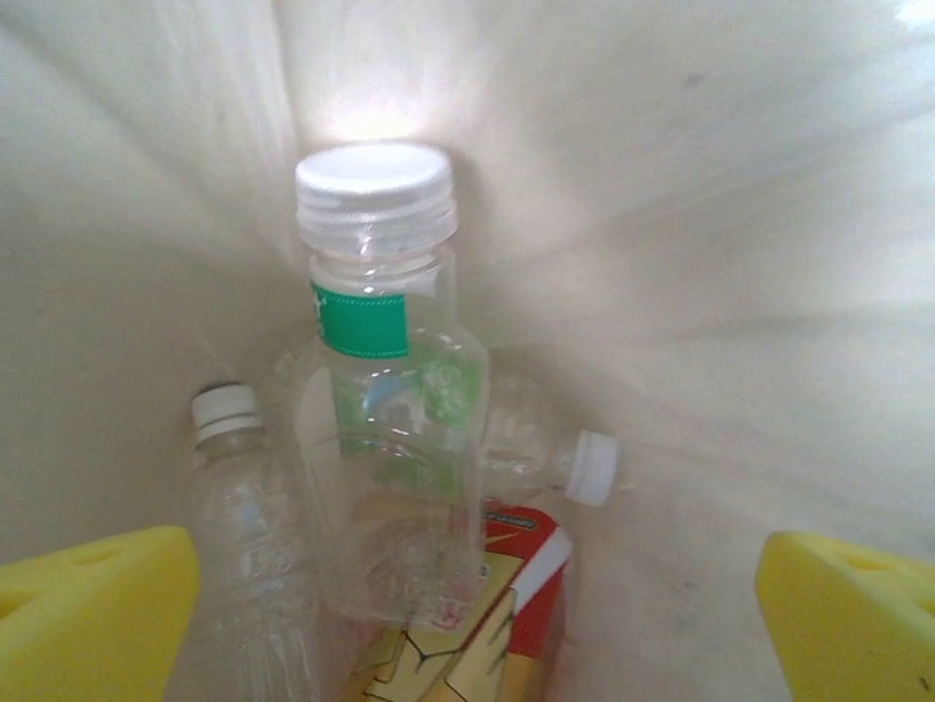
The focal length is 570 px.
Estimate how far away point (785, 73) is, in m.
0.106
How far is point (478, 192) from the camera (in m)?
0.156
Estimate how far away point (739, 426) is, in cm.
17.3
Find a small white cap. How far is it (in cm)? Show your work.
Pixel: (374, 201)
Opposite edges: (299, 207), (451, 192)
Size in the image = sqrt((451 - 299)**2 + (207 - 192)**2) = 153 px
Real size ~ 4.0 cm
Distance = focal length * real size / size in the image = 570 * 4.0 / 153 = 14.9 cm
